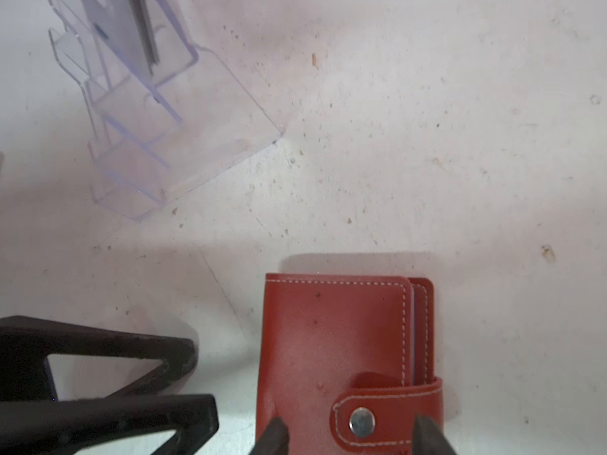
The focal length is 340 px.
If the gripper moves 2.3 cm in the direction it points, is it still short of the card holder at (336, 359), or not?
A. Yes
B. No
A. Yes
